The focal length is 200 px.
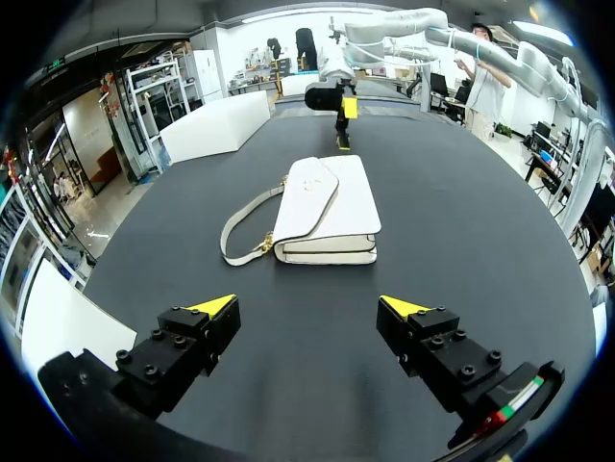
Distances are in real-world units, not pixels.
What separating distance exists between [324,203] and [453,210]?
269 mm

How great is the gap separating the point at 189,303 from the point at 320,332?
0.615ft

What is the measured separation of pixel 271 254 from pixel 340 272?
105mm

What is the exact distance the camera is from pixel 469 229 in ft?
0.945

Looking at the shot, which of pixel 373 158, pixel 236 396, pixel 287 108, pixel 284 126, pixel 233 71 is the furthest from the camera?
pixel 233 71

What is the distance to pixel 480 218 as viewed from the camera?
0.303 m

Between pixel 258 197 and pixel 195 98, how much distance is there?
4416 millimetres

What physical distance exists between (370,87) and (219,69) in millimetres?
4083

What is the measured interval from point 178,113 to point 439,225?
4267 millimetres

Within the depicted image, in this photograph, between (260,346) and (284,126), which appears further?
(284,126)

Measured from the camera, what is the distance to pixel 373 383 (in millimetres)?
161

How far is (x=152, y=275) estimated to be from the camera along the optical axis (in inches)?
11.07

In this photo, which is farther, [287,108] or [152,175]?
[152,175]

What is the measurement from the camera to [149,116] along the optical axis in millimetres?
2037

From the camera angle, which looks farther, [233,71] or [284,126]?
[233,71]

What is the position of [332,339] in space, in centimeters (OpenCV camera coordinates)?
(2.8, 12.3, 20.4)

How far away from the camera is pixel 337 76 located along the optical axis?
39.9 cm

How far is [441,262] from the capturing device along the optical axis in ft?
0.831

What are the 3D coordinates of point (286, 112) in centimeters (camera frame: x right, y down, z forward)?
(-10.7, -61.8, 94.2)

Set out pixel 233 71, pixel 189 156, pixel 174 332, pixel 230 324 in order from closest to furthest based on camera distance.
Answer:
pixel 174 332 → pixel 230 324 → pixel 189 156 → pixel 233 71

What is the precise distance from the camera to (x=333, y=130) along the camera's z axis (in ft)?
2.144

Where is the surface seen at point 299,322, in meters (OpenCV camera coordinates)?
(-0.009, 0.110, 0.222)

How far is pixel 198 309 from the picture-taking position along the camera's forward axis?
0.081m
